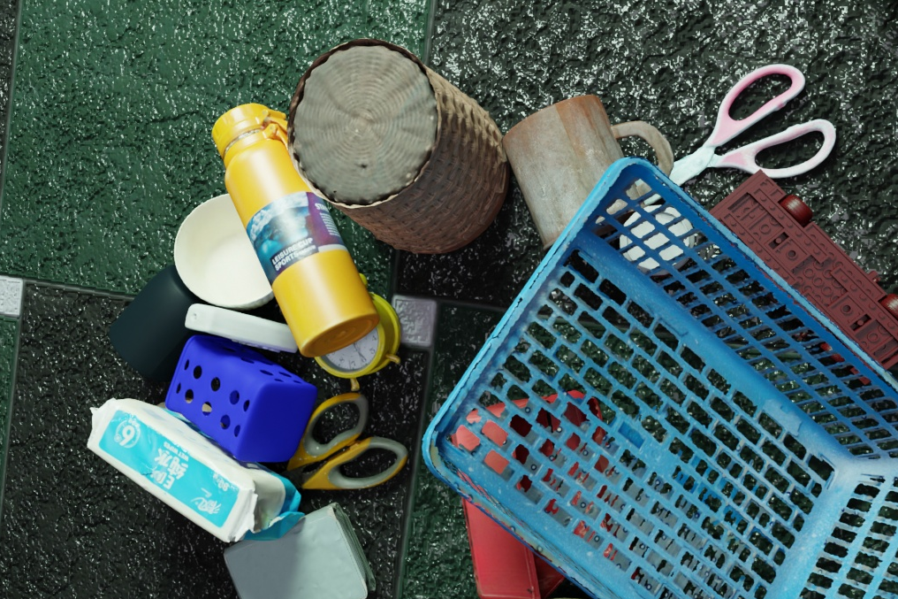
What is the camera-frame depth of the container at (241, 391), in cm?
78.2
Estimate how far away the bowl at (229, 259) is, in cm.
79.6
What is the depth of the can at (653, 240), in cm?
65.4
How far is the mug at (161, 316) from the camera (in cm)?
83.3
